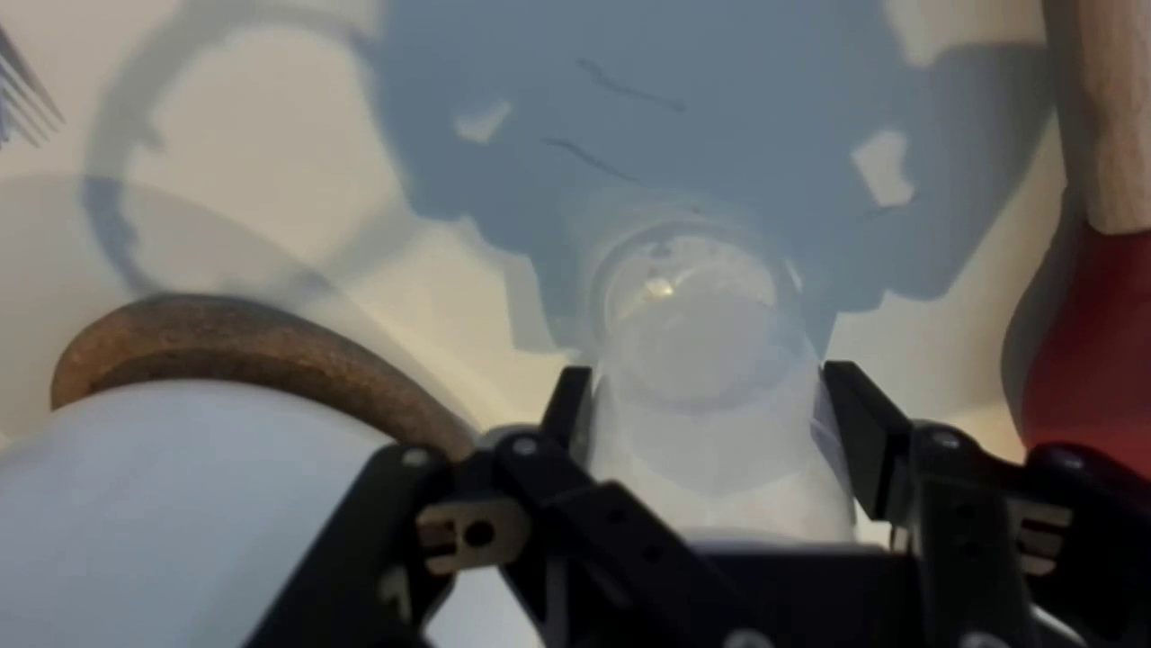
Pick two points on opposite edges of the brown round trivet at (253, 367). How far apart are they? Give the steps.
True size ≈ 12.8 cm
Edges: (68, 344), (424, 389)
Apparent size = √((424 - 68)² + (389 - 344)²) = 359 px
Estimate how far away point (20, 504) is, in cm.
15.8
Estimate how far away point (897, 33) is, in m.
0.141
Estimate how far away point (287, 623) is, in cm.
8.0
